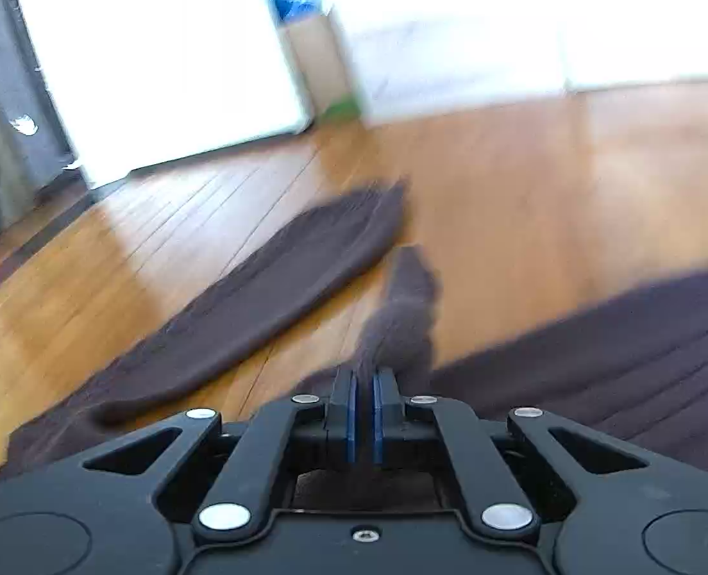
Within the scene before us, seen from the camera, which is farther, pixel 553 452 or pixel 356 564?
pixel 553 452

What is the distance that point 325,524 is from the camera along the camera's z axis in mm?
58

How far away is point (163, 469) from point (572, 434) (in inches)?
2.84

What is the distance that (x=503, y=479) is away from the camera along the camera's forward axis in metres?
0.066

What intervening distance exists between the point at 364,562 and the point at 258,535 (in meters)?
0.014

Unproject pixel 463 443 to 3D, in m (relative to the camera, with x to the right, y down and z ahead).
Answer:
(0.019, 0.027, 0.078)

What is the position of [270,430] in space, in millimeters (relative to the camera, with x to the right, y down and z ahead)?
(-15, 26, 84)

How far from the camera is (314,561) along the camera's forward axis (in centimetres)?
5.1

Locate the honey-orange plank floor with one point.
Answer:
[597,186]

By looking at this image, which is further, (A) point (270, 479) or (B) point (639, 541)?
(A) point (270, 479)

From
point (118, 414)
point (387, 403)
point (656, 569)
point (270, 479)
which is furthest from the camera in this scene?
point (118, 414)

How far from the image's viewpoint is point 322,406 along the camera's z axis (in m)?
0.100

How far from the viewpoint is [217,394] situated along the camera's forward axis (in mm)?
390

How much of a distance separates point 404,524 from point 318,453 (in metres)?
0.036

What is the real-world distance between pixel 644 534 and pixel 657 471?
0.016 metres

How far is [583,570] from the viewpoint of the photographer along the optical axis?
0.045m

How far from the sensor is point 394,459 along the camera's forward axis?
93mm

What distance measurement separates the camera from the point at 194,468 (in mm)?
76
